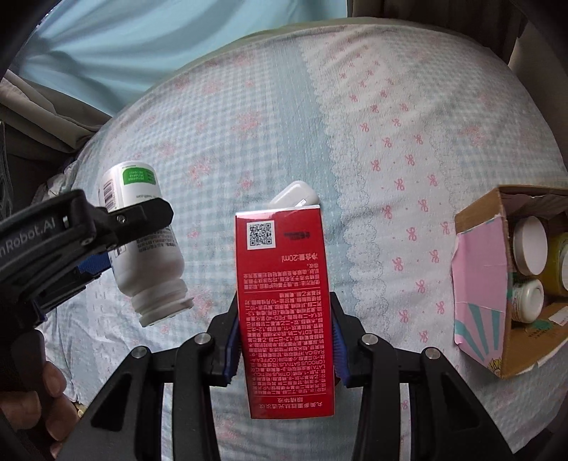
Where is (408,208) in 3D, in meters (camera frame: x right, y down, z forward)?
(0.146, -0.041, 0.225)

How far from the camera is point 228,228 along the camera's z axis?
11.06 inches

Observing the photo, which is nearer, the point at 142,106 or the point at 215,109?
the point at 215,109

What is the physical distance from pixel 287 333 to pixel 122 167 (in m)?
0.139

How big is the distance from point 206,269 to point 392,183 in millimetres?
263

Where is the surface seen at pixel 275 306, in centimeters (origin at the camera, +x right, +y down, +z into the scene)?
(-0.4, 2.7, 8.9)

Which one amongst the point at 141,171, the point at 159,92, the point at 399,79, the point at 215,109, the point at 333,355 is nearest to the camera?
the point at 333,355

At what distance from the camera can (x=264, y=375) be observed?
8.4cm

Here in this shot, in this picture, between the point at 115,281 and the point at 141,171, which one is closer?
the point at 141,171

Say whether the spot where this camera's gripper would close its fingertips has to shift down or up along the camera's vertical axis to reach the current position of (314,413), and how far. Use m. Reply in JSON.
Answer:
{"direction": "down", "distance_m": 0.043}

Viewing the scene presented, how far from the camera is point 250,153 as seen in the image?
0.954 feet

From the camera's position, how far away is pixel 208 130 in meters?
0.321

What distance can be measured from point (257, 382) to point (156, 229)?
0.308ft

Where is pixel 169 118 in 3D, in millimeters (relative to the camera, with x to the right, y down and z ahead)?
(-246, -267, 362)

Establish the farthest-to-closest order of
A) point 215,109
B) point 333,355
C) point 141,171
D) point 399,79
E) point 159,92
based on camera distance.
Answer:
point 159,92, point 215,109, point 399,79, point 141,171, point 333,355

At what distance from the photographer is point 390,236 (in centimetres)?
22.8

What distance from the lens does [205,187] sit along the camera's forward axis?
30.0 cm

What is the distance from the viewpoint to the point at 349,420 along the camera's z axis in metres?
0.198

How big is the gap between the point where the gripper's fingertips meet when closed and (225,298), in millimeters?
162

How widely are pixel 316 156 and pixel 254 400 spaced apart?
265 millimetres

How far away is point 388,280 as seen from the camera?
0.222 metres

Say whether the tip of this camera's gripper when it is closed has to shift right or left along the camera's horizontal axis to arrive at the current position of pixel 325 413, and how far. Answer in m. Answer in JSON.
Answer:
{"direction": "right", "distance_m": 0.018}

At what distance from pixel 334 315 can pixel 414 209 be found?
19.8cm

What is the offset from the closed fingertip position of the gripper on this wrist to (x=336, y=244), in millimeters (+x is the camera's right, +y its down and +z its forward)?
(58, -35, 115)

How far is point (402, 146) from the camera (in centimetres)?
23.4

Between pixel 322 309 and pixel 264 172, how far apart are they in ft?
0.760

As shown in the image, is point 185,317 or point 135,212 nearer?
point 135,212
